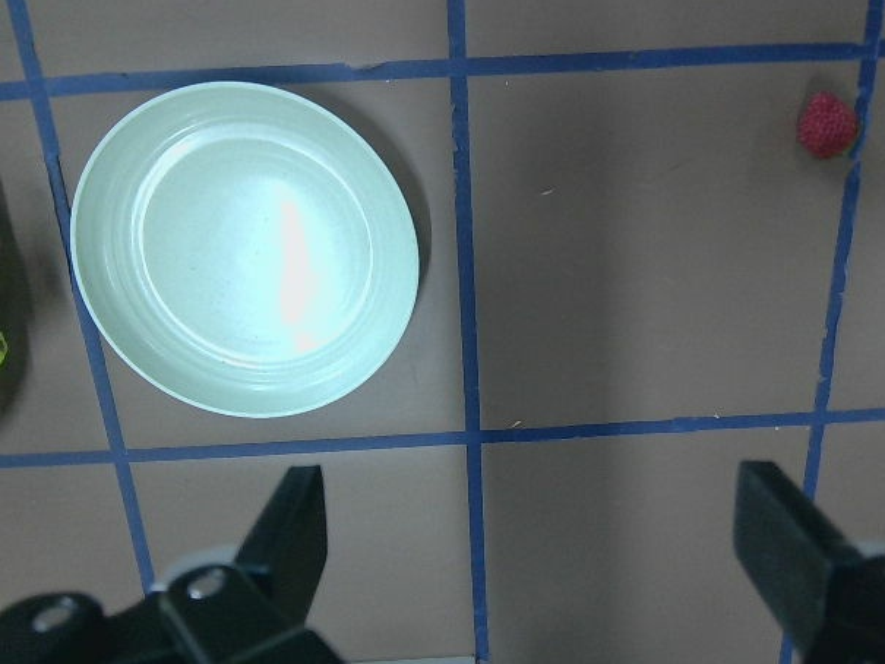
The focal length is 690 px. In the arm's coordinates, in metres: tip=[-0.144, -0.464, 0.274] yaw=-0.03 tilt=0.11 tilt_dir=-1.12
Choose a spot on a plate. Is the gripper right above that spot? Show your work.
Plate: at (245, 255)
Spot straight below the gripper: (484, 239)
Gap right in the image ≈ -0.147 m
Gap up in the image ≈ -0.005 m
Image right, in the arm's axes = (cos(yaw), sin(yaw)) = (cos(-0.03), sin(-0.03)) = (1.000, -0.030)
Image up, in the arm's axes = (-sin(yaw), cos(yaw)) = (0.030, 1.000)
Move = gap right × image right + gap up × image up = -0.147 × (1.000, -0.030) + (-0.005) × (0.030, 1.000) = (-0.147, -0.001) m
New position = tip + move = (-0.144, -0.464) + (-0.147, -0.001) = (-0.291, -0.465) m
Distance to move = √((-0.147)² + (-0.001)²) = 0.147 m
Lined up (within 0.02 m)? 0.147 ≥ 0.02, so no
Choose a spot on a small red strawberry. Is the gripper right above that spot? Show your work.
Small red strawberry: at (827, 129)
Spot straight below the gripper: (484, 239)
Gap right in the image ≈ 0.193 m
Gap up in the image ≈ 0.065 m
Image right, in the arm's axes = (cos(yaw), sin(yaw)) = (cos(-0.03), sin(-0.03)) = (1.000, -0.030)
Image up, in the arm's axes = (-sin(yaw), cos(yaw)) = (0.030, 1.000)
Move = gap right × image right + gap up × image up = 0.193 × (1.000, -0.030) + 0.065 × (0.030, 1.000) = (0.195, 0.059) m
New position = tip + move = (-0.144, -0.464) + (0.195, 0.059) = (0.051, -0.405) m
Distance to move = √(0.195² + 0.059²) = 0.204 m
Lined up (within 0.02 m)? 0.204 ≥ 0.02, so no
